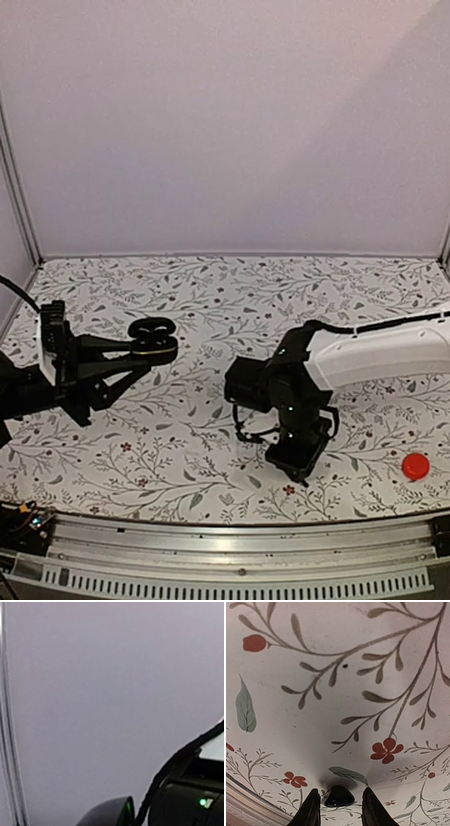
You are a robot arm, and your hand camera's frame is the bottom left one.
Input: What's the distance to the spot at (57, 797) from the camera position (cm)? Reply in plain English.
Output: About 96.5 centimeters.
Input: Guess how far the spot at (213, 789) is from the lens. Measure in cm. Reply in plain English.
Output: 23.9 centimeters from the camera.
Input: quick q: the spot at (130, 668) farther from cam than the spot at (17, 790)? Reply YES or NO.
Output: NO.
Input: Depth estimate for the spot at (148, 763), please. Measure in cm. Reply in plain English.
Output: About 85.2 centimeters.
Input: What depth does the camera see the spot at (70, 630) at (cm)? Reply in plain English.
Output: It's roughly 89.1 centimeters from the lens.
